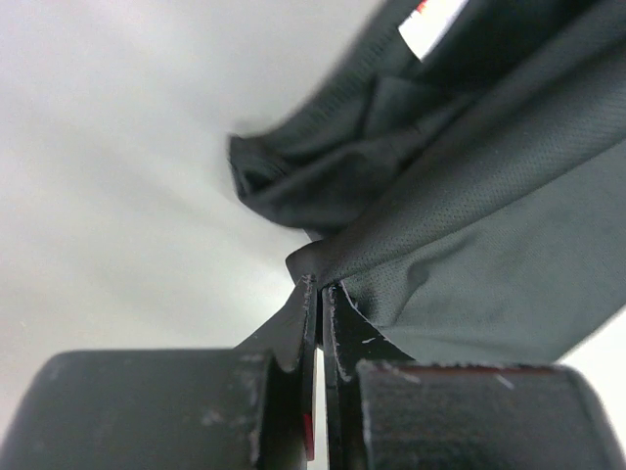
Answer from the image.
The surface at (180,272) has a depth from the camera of 0.214 metres.
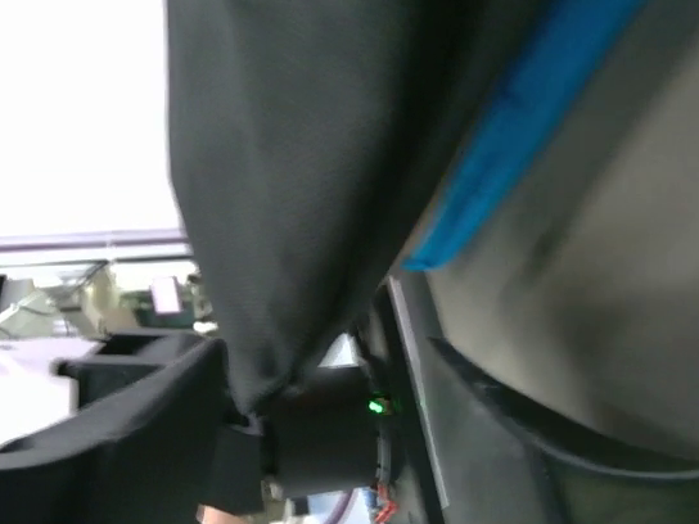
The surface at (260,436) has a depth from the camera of 0.215 metres.
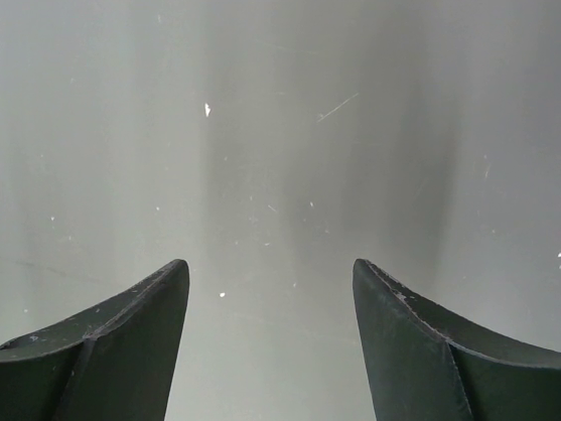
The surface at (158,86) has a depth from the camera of 0.227 metres.
